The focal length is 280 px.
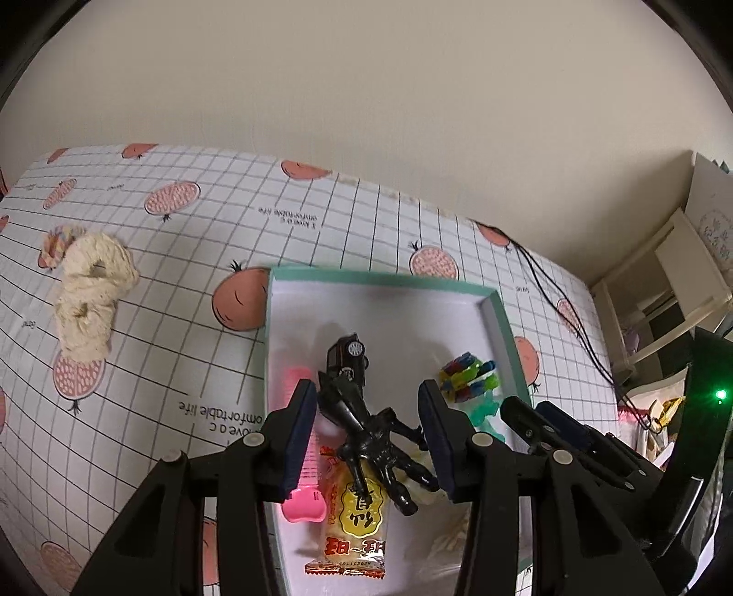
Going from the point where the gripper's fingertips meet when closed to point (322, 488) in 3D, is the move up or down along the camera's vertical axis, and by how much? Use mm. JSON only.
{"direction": "down", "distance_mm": 75}

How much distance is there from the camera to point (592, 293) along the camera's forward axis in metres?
0.492

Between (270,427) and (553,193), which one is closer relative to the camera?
(270,427)

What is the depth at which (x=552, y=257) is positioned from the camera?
467 mm

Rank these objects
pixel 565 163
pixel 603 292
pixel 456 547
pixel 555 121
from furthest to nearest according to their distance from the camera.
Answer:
pixel 603 292 > pixel 565 163 > pixel 555 121 > pixel 456 547

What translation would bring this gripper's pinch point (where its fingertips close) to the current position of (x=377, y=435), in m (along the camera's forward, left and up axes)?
(0.026, -0.008, -0.037)

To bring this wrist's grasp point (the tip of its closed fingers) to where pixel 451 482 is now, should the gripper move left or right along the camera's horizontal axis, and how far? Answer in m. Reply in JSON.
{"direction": "right", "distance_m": 0.025}

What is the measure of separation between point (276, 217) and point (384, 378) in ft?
0.658

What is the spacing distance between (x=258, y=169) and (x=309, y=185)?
0.242 ft

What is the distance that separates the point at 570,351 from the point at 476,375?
0.239m

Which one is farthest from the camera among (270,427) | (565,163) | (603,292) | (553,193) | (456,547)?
(603,292)

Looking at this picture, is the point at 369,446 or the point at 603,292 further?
the point at 603,292

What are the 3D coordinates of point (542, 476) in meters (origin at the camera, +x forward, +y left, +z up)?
(0.061, -0.052, -0.047)

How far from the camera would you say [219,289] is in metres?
0.224

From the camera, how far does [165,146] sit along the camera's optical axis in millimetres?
291

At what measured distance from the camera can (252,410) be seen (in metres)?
0.188

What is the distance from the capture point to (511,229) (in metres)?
0.436

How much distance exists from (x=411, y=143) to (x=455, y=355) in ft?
0.956

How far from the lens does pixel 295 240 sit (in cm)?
27.3

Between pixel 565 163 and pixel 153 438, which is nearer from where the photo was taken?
pixel 153 438

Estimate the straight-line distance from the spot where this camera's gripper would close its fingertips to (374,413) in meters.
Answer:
0.092

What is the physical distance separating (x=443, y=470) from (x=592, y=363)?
428 mm

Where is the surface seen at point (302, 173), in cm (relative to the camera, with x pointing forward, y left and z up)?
(32.7, 8.1, 18.4)

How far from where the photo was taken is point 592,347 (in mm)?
354

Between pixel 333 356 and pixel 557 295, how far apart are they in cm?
38.2

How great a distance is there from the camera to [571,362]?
1.045ft

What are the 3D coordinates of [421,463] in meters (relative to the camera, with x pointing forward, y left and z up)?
(0.171, -0.039, -0.101)
